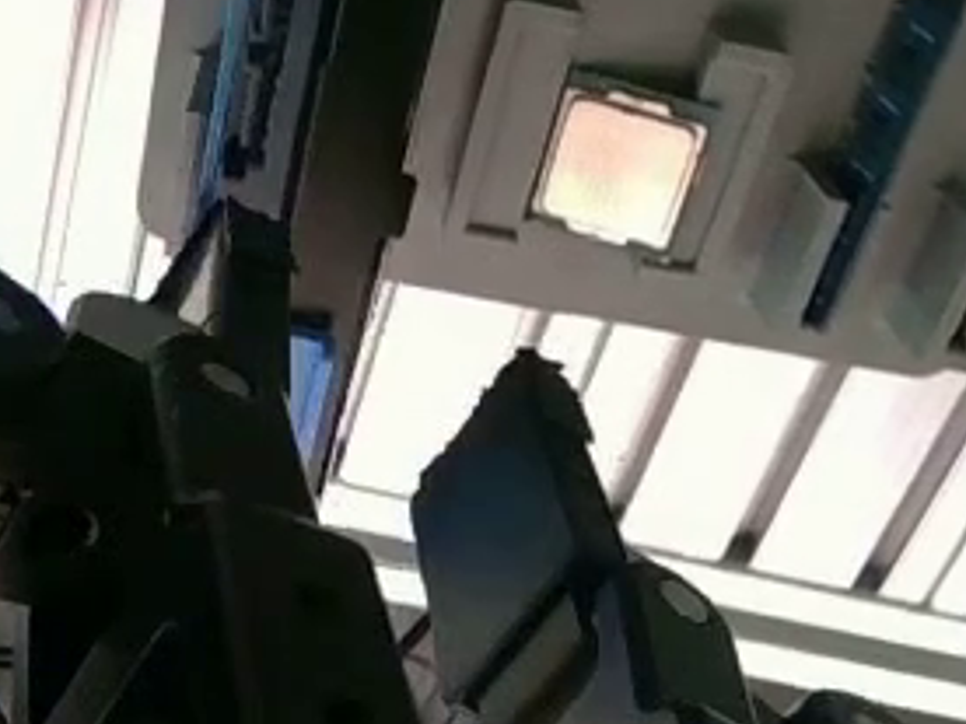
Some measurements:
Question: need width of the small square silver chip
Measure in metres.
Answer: Best guess: 0.032 m.

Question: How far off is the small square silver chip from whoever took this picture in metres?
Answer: It's about 0.313 m away.

